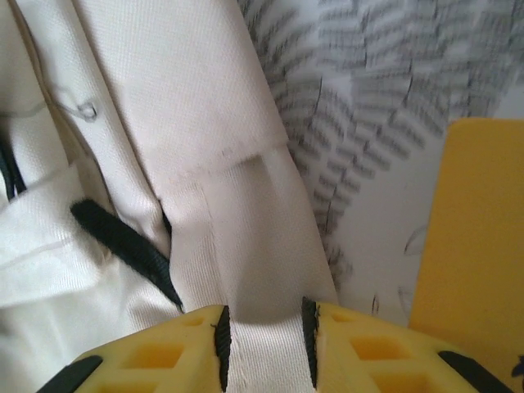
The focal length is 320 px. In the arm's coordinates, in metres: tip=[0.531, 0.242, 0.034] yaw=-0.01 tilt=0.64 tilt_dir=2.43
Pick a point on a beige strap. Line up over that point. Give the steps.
Beige strap: pixel (258, 246)
Spot straight below the gripper: (268, 318)
Error right in the image ~ 0.003 m
Error up in the image ~ 0.023 m
Image right, in the arm's axes = (cos(yaw), sin(yaw)) = (cos(-0.01), sin(-0.01)) = (1.000, -0.010)
Image up, in the arm's axes = (-sin(yaw), cos(yaw)) = (0.010, 1.000)
Move = error right * image right + error up * image up = 0.003 * (1.000, -0.010) + 0.023 * (0.010, 1.000) = (0.003, 0.023) m
Goal = tip + move = (0.531, 0.242) + (0.003, 0.023) = (0.534, 0.265) m
Length of the move = sqrt(0.003**2 + 0.023**2) = 0.023 m
Lined up before the move (within 0.02 m)? 0.023 >= 0.02, so no
